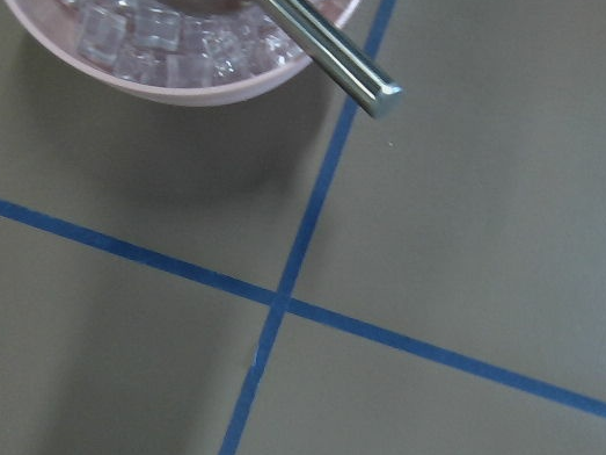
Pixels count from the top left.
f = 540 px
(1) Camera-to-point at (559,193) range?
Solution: around 36.3 centimetres
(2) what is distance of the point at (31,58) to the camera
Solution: around 35.4 centimetres
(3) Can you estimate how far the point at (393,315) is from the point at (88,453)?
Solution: around 20.9 centimetres
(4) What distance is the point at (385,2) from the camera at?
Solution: around 37.0 centimetres
